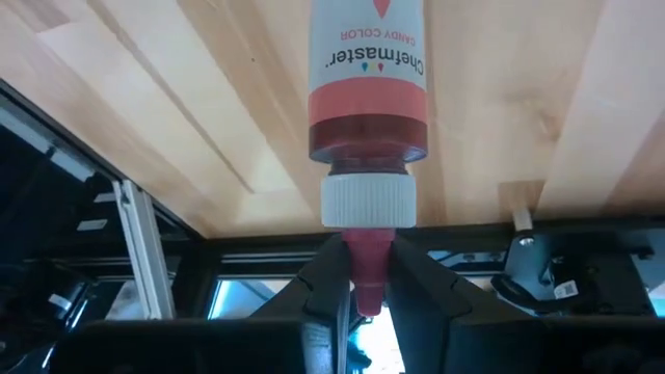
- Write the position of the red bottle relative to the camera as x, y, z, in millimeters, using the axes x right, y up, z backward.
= (9, 24, -87)
